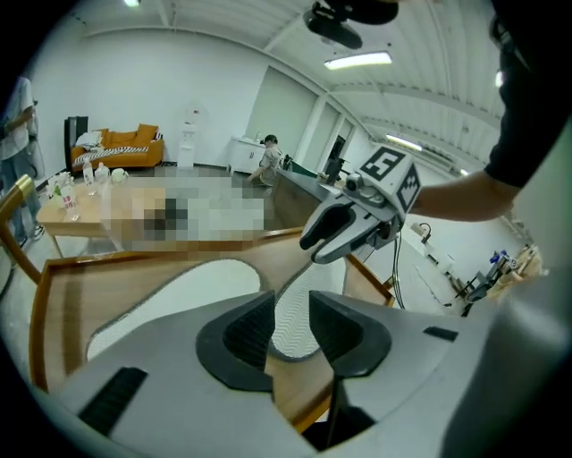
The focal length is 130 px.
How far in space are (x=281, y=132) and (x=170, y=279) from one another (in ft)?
11.628

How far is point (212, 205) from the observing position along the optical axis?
1.468m

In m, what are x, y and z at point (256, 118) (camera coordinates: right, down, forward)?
(-0.702, -2.286, 2.342)

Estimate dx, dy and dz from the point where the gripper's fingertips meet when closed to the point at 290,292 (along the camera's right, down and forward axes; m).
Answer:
(-0.006, 0.052, 0.099)

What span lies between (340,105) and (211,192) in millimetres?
4028

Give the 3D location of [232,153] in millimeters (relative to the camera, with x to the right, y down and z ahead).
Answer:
(-1090, -1427, 2300)

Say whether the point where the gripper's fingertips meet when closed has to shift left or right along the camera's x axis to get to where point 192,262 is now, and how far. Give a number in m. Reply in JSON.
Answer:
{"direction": "left", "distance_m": 0.163}

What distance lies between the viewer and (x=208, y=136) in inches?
81.43

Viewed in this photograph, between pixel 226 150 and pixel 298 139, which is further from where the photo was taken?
pixel 298 139

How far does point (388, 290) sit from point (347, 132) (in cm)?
506.2

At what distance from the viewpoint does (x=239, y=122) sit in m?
2.204

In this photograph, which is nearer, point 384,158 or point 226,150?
point 384,158

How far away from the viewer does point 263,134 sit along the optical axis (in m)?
2.643

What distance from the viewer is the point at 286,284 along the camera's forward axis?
22.0cm

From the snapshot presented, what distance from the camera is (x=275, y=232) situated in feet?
1.052

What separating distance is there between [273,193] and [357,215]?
572 millimetres

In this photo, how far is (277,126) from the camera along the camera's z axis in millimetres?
2679

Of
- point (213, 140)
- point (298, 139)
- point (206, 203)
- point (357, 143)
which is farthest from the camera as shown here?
point (357, 143)

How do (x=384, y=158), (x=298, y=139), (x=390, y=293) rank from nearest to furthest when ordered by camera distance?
(x=384, y=158)
(x=390, y=293)
(x=298, y=139)

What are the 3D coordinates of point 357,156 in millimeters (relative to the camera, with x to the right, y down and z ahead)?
(2465, -2588, 4334)

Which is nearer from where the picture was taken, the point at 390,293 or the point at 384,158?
the point at 384,158

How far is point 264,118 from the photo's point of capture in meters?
2.420

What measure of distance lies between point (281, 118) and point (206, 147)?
1778 mm

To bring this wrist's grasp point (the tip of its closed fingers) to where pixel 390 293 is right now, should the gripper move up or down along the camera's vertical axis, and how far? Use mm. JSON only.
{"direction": "down", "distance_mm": 117}

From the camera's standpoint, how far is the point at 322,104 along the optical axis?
267.3 centimetres

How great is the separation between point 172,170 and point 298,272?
9.288 feet

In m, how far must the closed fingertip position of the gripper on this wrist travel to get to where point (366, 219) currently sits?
0.128
